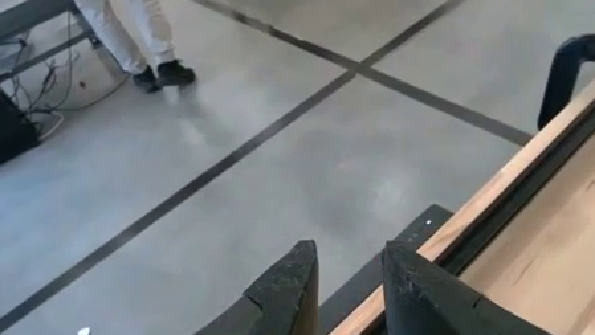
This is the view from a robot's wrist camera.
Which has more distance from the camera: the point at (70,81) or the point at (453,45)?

Of the point at (453,45) and the point at (70,81), the more remote from the camera is the point at (70,81).

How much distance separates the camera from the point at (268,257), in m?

The range from the camera to the point at (268,257) is 1.51 metres.

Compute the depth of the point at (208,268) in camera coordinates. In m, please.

Relative to the camera, the point at (208,268) sits at a depth of 1.55 metres.

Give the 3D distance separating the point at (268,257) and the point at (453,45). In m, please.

As the crow flies, the point at (268,257) to the point at (453,45) is 1.41 metres.

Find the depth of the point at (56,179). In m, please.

The camera's distance to the point at (56,179) comes out to 2.17 metres.

